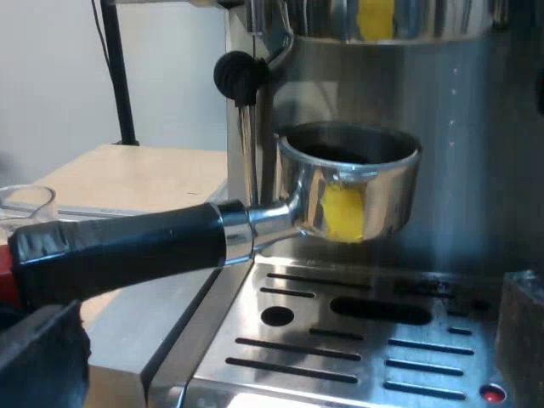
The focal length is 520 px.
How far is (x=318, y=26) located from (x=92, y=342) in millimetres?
209

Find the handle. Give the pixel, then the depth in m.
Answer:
[127,246], 0.184 m

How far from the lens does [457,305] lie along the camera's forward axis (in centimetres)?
30.2

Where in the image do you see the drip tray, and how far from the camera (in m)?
(340, 339), 0.278 m

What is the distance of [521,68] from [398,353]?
161mm

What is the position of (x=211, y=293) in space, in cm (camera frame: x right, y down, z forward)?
(-4.4, 5.1, 33.1)

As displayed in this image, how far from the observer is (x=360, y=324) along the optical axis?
28.9cm

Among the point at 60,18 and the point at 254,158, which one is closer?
the point at 254,158

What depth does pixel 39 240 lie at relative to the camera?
0.594 ft

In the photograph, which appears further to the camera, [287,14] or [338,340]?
[338,340]

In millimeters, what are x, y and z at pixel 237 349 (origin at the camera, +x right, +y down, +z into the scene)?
(-22, 72, 273)

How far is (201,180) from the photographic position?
64.7cm

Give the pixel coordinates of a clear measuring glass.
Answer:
(25, 200)

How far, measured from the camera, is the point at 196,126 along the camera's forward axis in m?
1.132

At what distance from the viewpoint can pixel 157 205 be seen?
23.01 inches

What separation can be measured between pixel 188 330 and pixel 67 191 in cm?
39.9

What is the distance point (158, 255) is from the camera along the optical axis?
0.190m

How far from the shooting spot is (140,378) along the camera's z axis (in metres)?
0.270

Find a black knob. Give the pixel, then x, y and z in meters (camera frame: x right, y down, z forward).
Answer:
(238, 75), at (-0.023, -0.078, 0.292)

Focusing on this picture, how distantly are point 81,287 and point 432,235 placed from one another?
215mm

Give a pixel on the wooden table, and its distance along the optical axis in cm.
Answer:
[136, 174], 67.5 cm

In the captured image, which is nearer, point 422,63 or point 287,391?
point 287,391
